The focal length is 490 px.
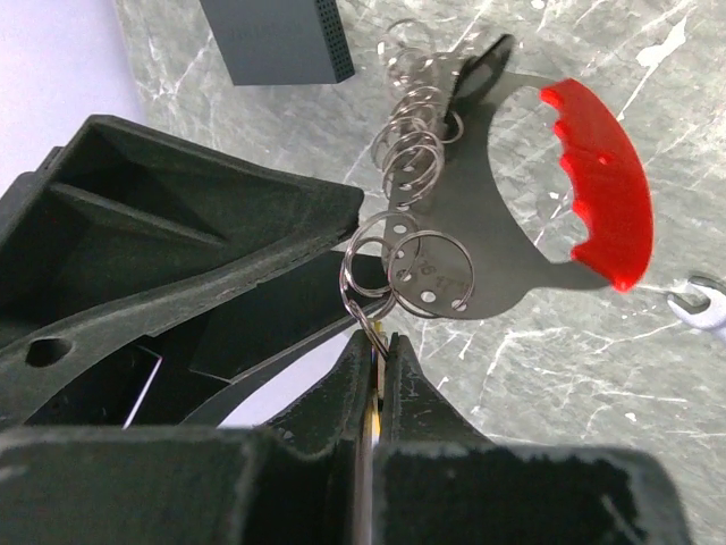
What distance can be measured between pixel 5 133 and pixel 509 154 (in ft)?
2.224

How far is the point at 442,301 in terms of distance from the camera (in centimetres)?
15.1

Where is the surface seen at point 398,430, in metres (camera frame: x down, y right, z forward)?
(0.024, 0.006, 0.074)

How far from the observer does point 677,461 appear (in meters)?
0.473

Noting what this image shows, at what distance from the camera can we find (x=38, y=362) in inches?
4.73

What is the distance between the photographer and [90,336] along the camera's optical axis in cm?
12.2

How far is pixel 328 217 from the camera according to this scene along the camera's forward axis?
126mm

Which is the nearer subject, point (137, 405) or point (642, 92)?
point (137, 405)

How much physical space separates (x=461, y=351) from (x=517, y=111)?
33.0 cm

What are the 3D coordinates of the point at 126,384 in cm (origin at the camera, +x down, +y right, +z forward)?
(3.7, -7.8, 17.0)

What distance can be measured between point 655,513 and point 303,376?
2.456 feet

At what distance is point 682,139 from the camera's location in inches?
11.76

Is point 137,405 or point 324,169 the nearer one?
point 137,405

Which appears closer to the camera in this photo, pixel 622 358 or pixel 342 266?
pixel 342 266

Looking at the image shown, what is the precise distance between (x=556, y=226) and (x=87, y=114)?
0.714 metres

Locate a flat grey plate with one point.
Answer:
(496, 227)

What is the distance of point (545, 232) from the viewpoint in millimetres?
414

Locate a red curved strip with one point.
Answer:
[604, 187]

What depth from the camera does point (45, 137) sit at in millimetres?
747
